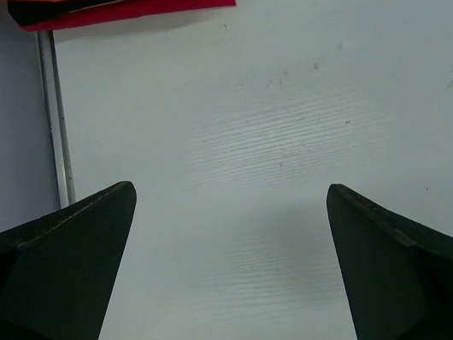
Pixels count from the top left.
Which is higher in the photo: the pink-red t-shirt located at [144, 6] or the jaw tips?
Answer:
In the photo, the pink-red t-shirt located at [144, 6] appears higher than the jaw tips.
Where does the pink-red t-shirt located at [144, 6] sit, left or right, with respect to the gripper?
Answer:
To line up with the pink-red t-shirt located at [144, 6], the gripper must shift left.
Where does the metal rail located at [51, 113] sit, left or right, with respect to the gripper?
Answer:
To line up with the metal rail located at [51, 113], the gripper must shift left.
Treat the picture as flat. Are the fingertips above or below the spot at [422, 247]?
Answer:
In the picture, the fingertips are above the spot at [422, 247].
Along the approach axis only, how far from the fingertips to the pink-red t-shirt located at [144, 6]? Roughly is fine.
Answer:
Along the tool axis, the pink-red t-shirt located at [144, 6] sits beyond the tool tip by 10 inches.
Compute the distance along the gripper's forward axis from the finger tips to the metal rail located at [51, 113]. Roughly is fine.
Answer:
Counting only the direction the gripper points, the metal rail located at [51, 113] is ahead of the jaw tips by 8 inches.
